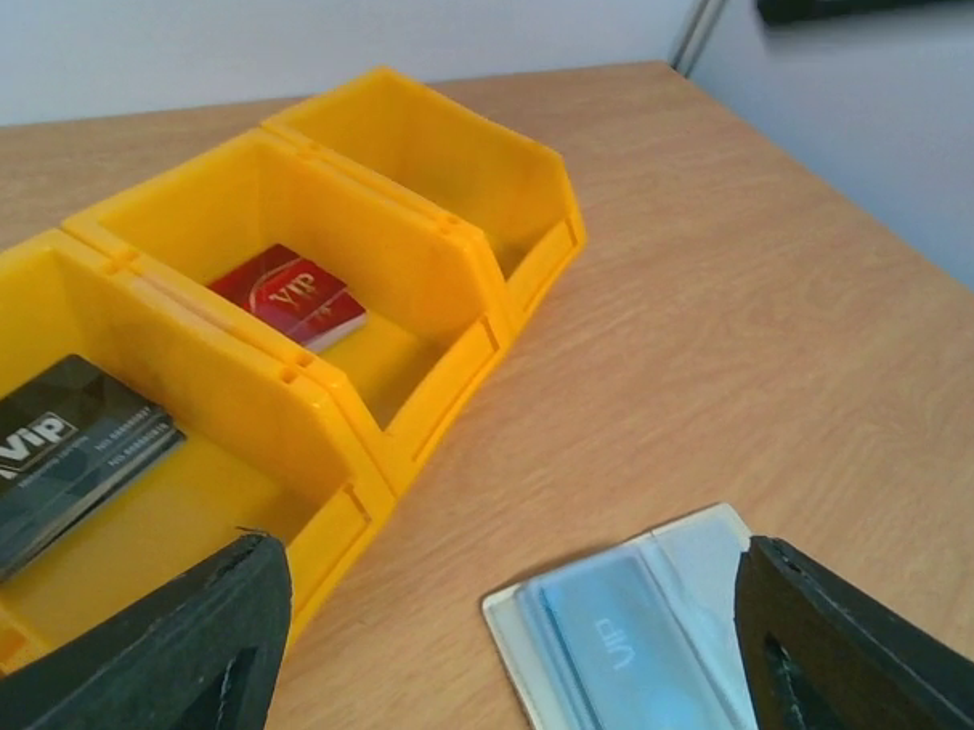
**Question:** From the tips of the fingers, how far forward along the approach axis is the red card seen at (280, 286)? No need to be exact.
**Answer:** 26 centimeters.

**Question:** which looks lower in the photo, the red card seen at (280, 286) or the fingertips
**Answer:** The fingertips.

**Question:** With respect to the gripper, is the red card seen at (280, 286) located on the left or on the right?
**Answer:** Left.

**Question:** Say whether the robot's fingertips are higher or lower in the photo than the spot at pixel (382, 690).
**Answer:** Higher.

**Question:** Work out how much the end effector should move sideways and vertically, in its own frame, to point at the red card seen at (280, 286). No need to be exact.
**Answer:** Left by 13 centimeters, down by 5 centimeters.

